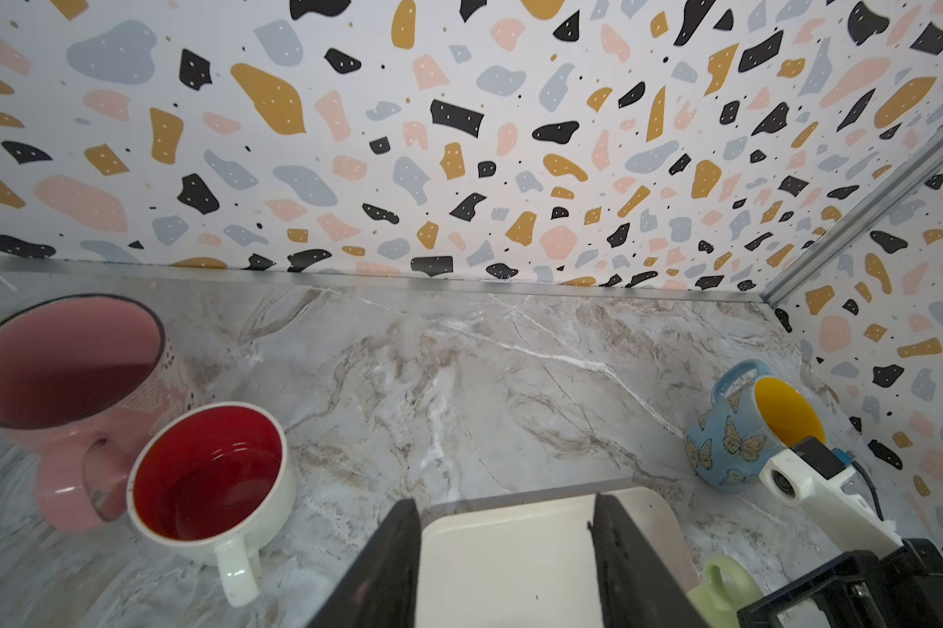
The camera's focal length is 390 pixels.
| the pink mug left or right of hand | left |
| TCP advance needed to reach the pink mug | 15.4cm |
